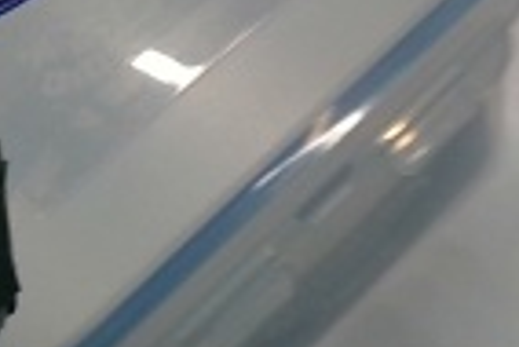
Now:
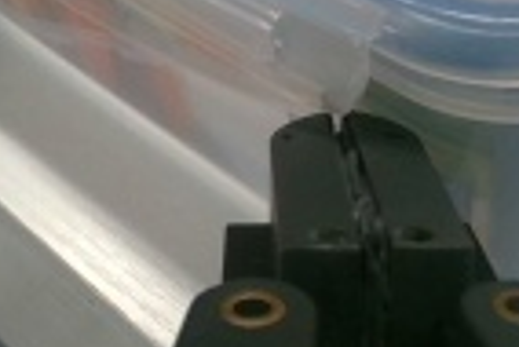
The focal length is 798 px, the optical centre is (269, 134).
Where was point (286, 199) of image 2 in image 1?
on the gripper
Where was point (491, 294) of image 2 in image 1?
on the gripper
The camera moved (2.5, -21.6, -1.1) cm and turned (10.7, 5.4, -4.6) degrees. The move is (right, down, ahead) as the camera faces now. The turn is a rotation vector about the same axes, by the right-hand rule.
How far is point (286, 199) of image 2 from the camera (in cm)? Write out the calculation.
In image 1: it moves with the camera, so can't triangulate
Depth ≈ 8.4 cm
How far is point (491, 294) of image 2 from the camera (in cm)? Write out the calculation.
In image 1: it moves with the camera, so can't triangulate
Depth ≈ 7.0 cm
